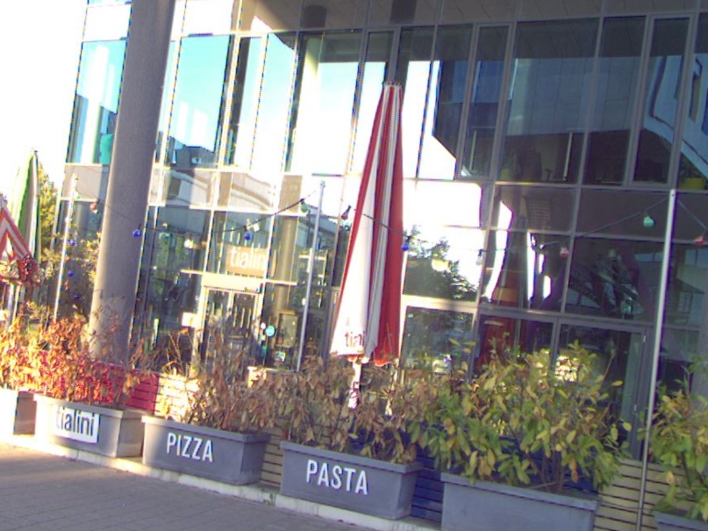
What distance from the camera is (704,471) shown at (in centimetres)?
579

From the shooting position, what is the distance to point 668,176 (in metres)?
14.6

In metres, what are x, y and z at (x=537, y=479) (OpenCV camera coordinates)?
(1.33, 1.54, 6.71)

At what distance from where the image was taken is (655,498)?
21.1ft

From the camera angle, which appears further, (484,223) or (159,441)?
(484,223)

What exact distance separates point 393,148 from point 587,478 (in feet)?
18.1

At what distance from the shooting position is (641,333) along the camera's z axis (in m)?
14.5

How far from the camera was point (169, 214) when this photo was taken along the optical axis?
1853 cm

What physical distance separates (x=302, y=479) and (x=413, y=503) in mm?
874

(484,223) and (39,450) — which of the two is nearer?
(39,450)

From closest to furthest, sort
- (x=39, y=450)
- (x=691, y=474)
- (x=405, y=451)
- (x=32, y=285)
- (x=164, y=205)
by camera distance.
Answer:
(x=691, y=474) < (x=405, y=451) < (x=39, y=450) < (x=32, y=285) < (x=164, y=205)

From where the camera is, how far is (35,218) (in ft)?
48.3

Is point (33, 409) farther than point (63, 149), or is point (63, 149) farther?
point (63, 149)

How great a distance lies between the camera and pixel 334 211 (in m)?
16.4

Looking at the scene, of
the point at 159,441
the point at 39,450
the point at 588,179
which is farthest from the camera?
the point at 588,179

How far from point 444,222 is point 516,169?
4.68 feet

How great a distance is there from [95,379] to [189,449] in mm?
1203

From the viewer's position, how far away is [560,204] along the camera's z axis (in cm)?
1510

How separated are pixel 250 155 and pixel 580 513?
1220 cm

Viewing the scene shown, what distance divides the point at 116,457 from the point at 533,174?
991 centimetres

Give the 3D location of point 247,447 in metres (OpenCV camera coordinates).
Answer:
(-0.87, 1.42, 6.95)

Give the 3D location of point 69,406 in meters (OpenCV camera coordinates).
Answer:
(-2.58, 1.23, 7.53)

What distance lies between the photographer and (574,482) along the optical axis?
21.0ft
